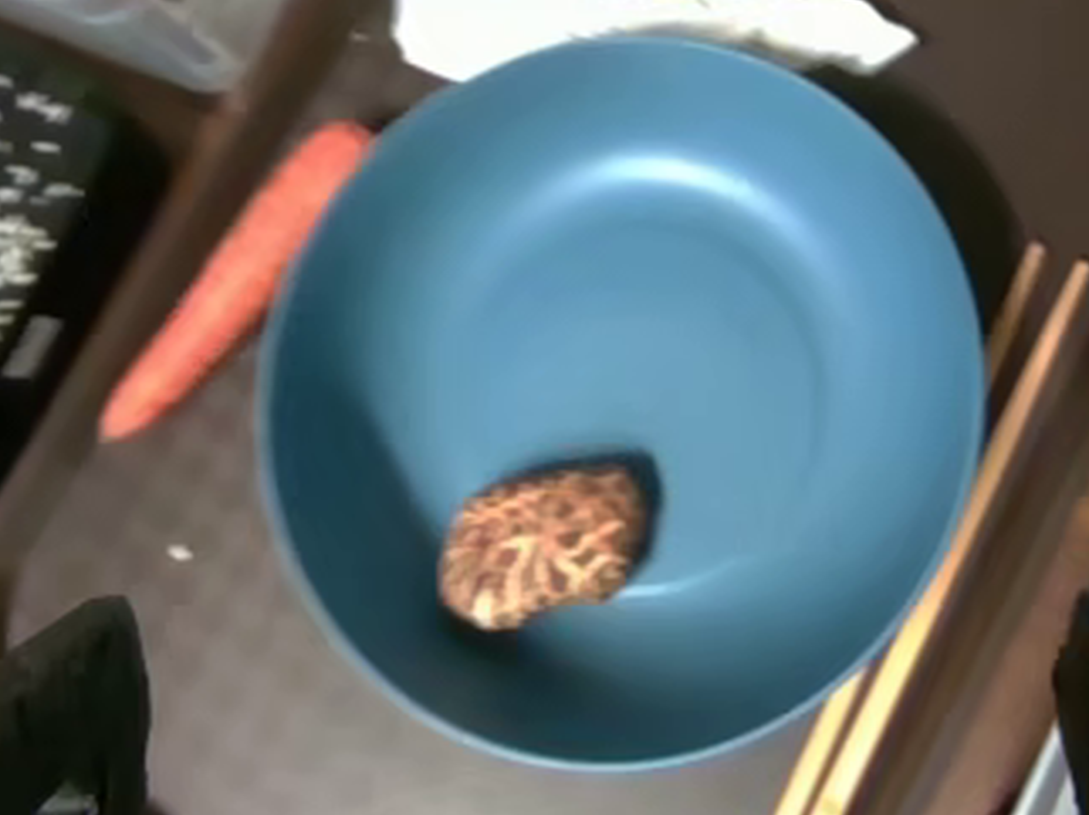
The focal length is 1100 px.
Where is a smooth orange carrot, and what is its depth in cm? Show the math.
Location: (224, 306)
Edges: (129, 435), (350, 124)
Span in pixels = √((350 − 129)² + (435 − 124)²) = 382 px
Actual span ≈ 12.9 cm
Depth = focal length × actual span / span in pixels = 1100 × 12.9 / 382 = 37.1 cm
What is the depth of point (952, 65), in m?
0.349
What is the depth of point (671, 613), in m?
0.320
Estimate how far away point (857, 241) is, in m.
0.313
